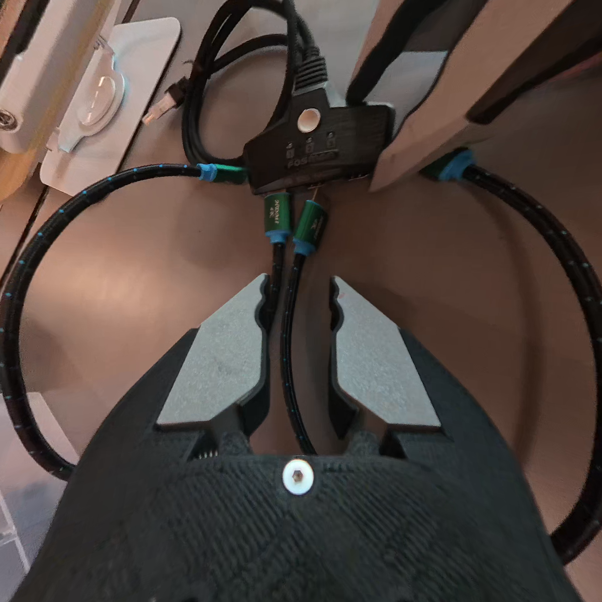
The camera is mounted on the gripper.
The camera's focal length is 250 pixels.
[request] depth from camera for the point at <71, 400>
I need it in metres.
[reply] 0.234 metres
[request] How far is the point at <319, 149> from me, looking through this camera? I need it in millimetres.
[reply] 152 millimetres
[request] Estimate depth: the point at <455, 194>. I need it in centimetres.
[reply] 14.3 centimetres
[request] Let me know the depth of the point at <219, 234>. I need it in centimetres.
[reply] 20.4 centimetres
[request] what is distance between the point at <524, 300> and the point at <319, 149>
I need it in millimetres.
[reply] 136 millimetres
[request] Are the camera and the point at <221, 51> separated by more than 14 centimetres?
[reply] yes
